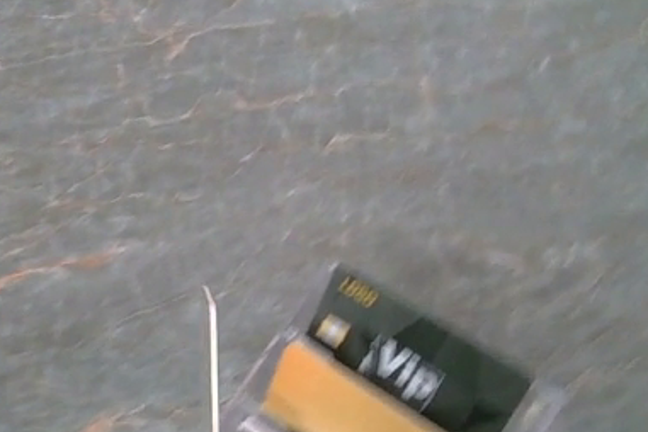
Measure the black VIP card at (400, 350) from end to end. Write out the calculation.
Real size ≈ 8.4 cm
Opposite edges: (320, 302), (510, 416)
Apparent size = √((510 - 320)² + (416 - 302)²) = 222 px
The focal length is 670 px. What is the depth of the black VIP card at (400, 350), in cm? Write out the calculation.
Depth = focal length × real size / apparent size = 670 × 8.4 / 222 = 25.4 cm
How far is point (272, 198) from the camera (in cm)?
37.5
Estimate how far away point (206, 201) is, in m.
0.38
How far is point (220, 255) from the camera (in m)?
0.36
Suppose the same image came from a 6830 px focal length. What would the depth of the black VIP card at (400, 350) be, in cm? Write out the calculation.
Depth = focal length × real size / apparent size = 6830 × 8.4 / 222 = 258.4 cm
